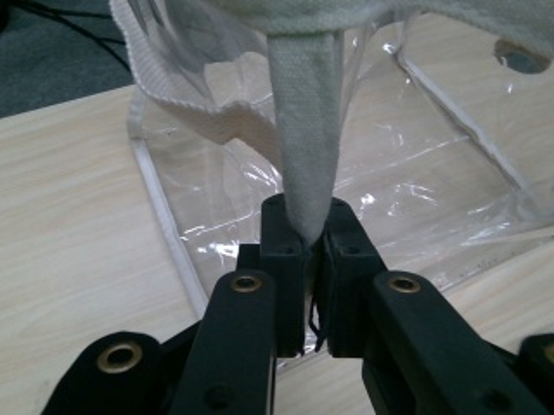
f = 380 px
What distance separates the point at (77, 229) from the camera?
259 millimeters

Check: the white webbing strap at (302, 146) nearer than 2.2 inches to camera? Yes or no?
No

